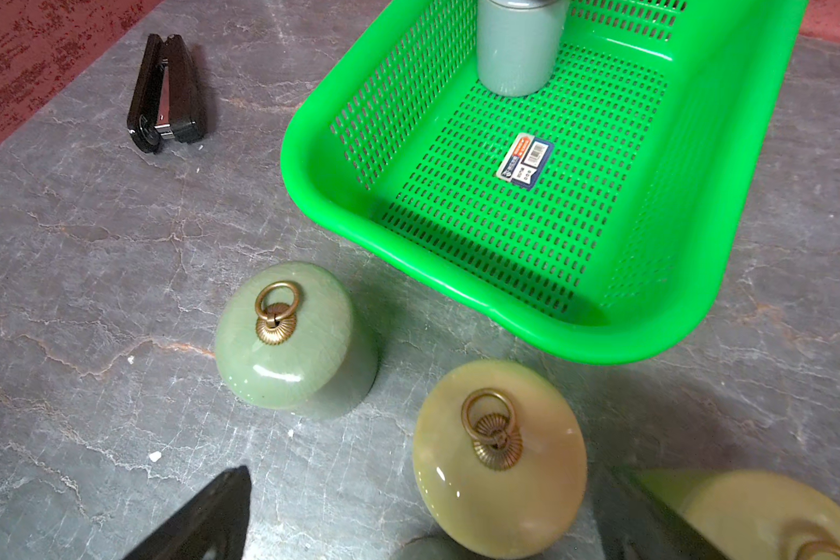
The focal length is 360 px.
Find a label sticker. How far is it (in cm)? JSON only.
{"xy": [527, 156], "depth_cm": 33.2}
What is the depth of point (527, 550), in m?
0.149
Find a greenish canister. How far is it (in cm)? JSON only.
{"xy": [294, 342], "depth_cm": 19.1}
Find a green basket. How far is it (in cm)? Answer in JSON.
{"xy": [589, 259], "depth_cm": 28.9}
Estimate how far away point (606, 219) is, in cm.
30.1
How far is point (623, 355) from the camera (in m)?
0.168
